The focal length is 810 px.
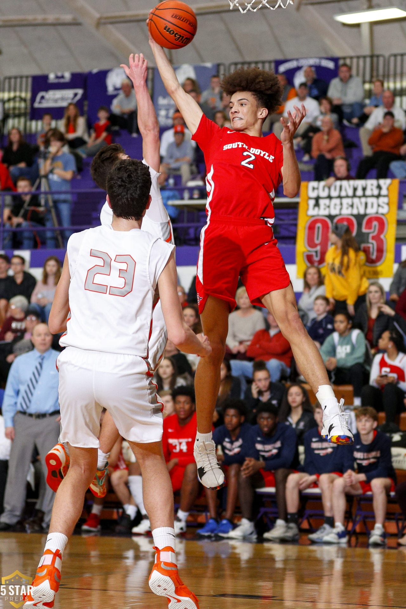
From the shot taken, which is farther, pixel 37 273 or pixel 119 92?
pixel 119 92

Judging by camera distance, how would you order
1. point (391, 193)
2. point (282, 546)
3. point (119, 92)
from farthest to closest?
point (119, 92) → point (391, 193) → point (282, 546)

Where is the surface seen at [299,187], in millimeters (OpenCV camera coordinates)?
(623, -758, 5223)

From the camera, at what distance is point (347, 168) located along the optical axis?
474 inches

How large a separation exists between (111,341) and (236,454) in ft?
17.2

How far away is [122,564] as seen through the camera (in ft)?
20.6

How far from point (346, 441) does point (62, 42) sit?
1634 centimetres

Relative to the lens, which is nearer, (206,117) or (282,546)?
(206,117)

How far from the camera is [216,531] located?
28.2 feet

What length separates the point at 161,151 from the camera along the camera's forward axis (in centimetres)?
1567

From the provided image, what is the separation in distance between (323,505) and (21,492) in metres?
3.34

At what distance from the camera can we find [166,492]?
404 centimetres

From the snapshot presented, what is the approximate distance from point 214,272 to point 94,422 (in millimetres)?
1422

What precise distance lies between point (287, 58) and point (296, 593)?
570 inches

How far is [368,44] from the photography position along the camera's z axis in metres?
16.5

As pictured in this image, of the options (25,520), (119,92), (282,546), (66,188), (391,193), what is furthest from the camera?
(119,92)

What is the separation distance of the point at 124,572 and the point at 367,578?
1728 mm

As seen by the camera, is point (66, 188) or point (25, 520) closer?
point (25, 520)

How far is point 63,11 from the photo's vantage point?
18109 millimetres

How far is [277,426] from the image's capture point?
894 centimetres

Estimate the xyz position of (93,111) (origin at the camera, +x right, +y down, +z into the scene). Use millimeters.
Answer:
(-2452, -4332, 18125)

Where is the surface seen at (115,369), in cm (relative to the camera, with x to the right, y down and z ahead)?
(-42, 31, 386)

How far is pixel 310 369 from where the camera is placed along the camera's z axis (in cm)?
479
